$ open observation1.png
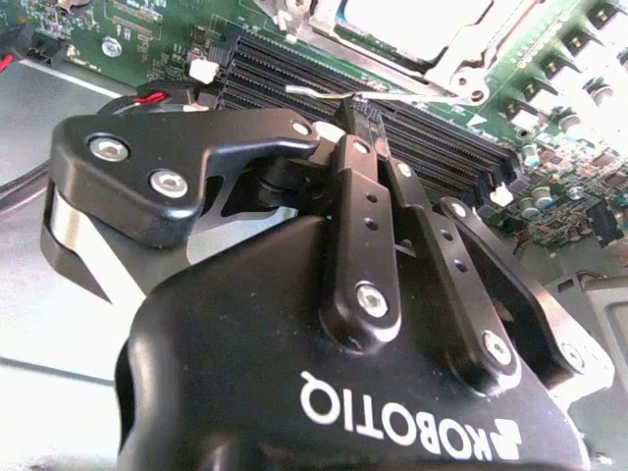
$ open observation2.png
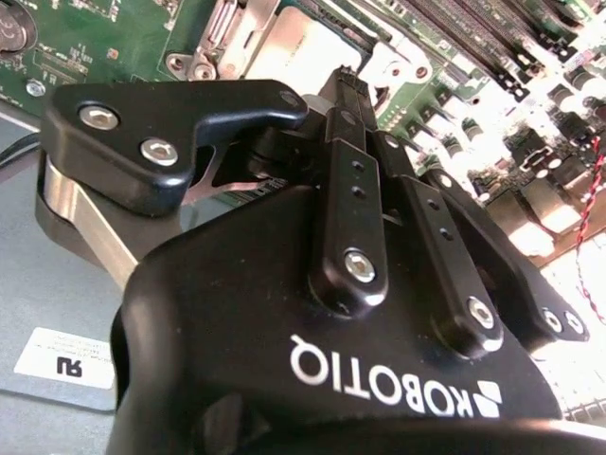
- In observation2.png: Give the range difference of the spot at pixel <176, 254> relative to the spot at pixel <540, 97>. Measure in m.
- About -0.102 m.
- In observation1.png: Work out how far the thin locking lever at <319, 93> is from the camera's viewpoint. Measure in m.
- About 0.155 m.
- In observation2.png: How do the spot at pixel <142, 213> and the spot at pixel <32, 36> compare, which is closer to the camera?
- The spot at pixel <142, 213>.
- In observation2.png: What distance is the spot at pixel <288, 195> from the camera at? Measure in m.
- About 0.096 m.
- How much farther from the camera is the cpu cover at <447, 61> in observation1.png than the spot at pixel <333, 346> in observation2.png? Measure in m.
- 0.072 m.
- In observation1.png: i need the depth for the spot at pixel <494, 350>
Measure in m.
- About 0.076 m.
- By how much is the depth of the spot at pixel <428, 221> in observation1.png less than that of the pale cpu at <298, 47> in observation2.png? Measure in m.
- 0.044 m.
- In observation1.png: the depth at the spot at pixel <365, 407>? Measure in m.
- About 0.062 m.
